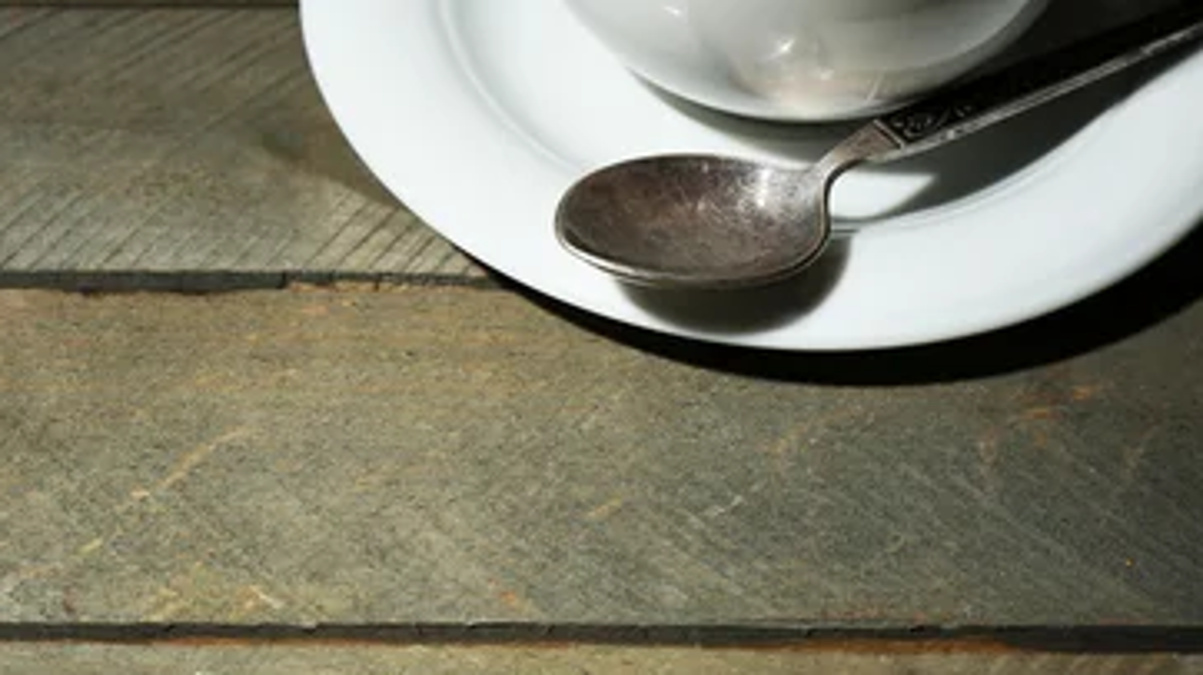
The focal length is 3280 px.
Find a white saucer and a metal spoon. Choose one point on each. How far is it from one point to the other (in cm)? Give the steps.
White saucer: at (566, 108), depth ≈ 49.0 cm
Metal spoon: at (795, 204), depth ≈ 45.8 cm
Difference in the image plane ≈ 3.4 cm
Depth difference = 49.0 - 45.8 = 3.2 cm
Straight-line distance = √(difference in the image plane² + depth difference²) = √(3.4² + 3.2²) = 4.7 cm
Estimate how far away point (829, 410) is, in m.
0.458
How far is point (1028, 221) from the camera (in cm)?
45.9
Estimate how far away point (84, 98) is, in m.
0.510
